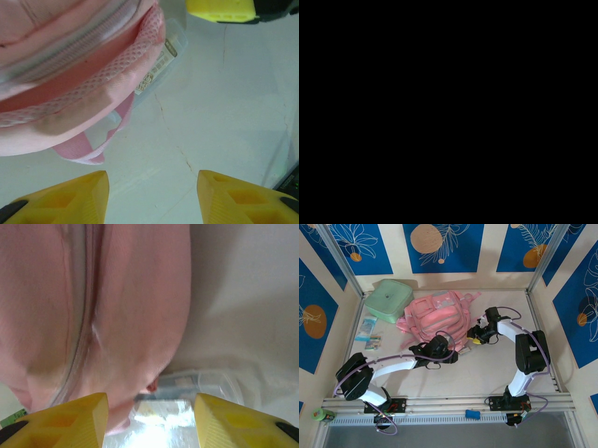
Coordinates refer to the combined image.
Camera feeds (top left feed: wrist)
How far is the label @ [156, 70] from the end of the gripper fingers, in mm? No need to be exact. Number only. 129
